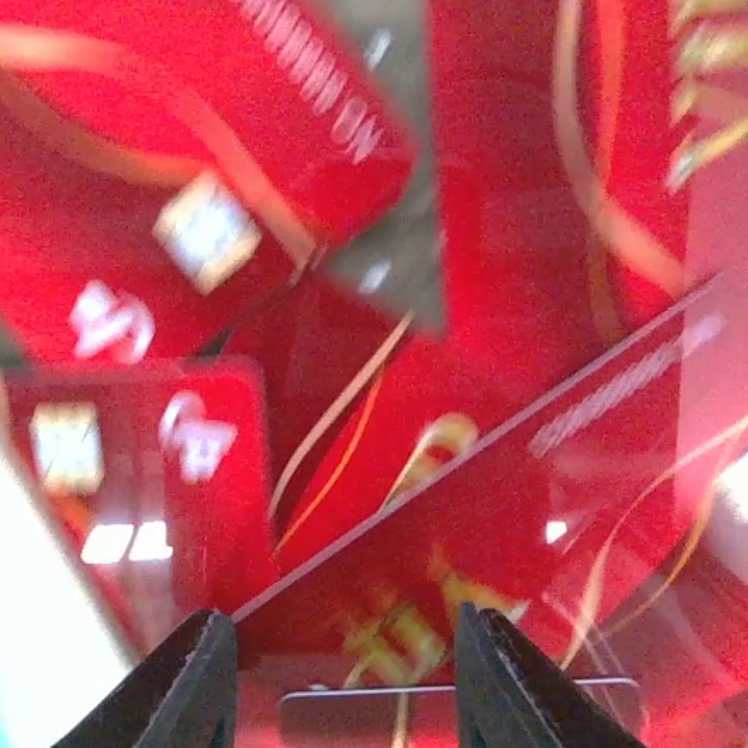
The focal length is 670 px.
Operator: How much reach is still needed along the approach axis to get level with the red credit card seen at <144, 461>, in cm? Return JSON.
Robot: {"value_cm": 0.7}
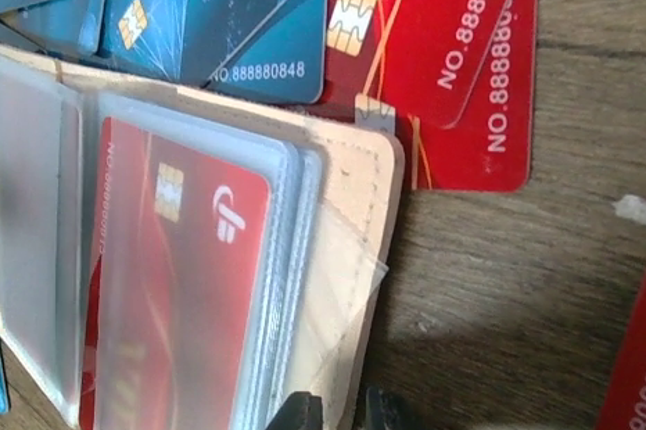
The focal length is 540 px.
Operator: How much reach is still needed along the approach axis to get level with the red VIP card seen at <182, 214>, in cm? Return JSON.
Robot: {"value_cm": 2.8}
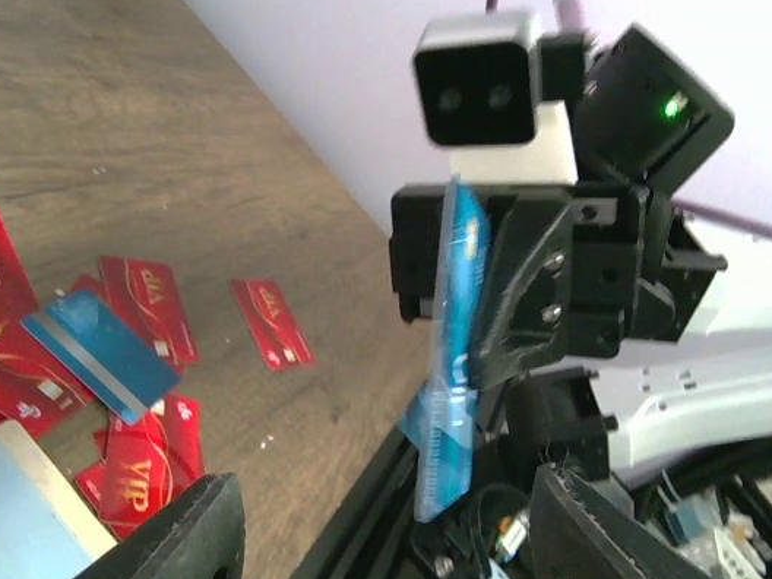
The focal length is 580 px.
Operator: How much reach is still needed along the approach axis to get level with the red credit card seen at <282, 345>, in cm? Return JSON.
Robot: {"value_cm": 33.5}
